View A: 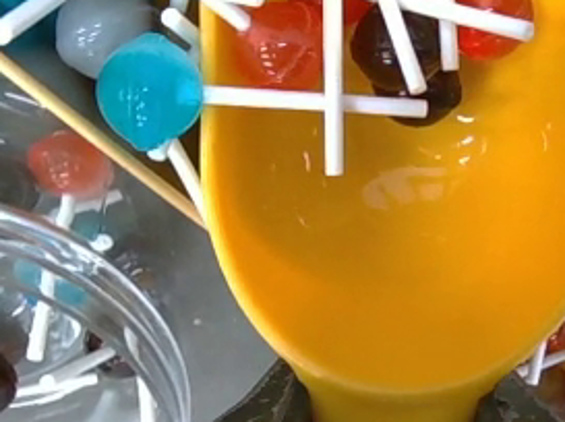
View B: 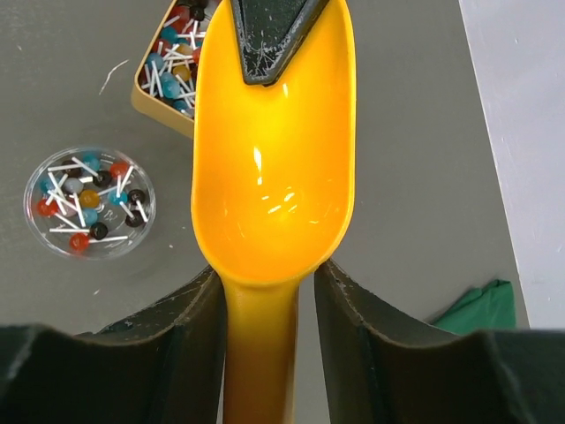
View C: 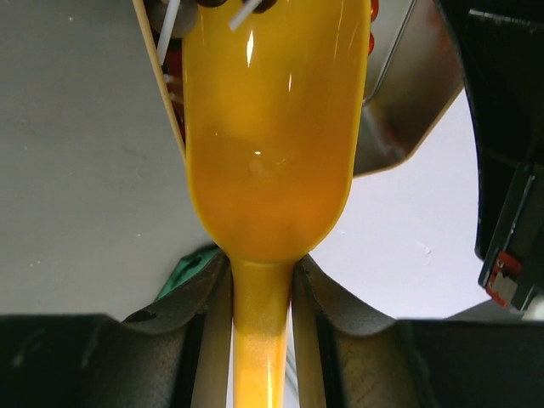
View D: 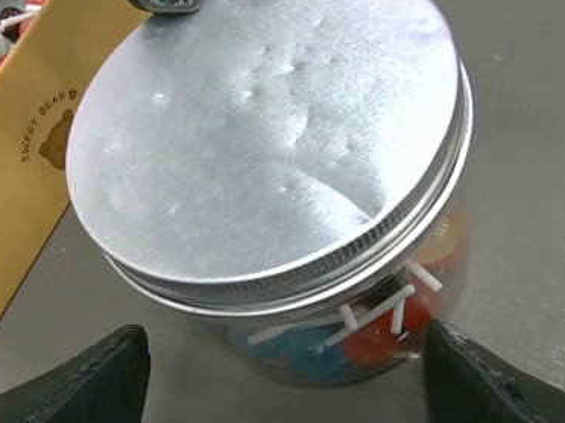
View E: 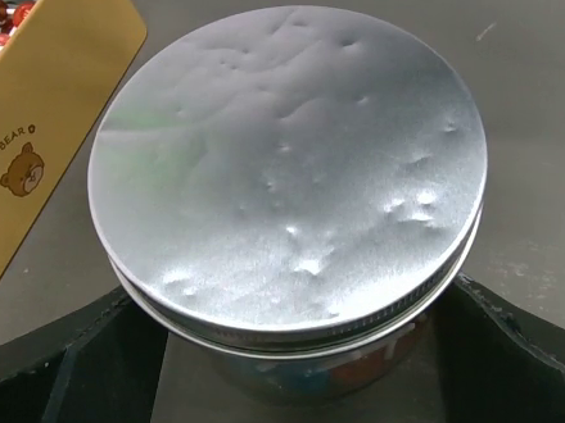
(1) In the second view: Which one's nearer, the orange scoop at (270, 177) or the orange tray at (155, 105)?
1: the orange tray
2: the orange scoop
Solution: 2
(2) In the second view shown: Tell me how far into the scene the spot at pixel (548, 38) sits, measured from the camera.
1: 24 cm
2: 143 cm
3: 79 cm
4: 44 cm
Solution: 4
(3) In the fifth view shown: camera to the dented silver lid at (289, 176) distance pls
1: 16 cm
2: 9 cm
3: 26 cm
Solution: 2
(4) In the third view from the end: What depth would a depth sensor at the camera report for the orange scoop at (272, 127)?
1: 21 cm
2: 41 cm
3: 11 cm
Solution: 3
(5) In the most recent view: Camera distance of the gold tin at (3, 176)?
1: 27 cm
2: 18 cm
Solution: 2
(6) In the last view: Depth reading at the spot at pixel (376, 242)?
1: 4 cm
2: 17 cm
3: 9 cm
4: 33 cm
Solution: 3
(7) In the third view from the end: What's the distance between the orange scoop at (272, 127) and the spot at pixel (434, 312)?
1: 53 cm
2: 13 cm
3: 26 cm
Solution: 1
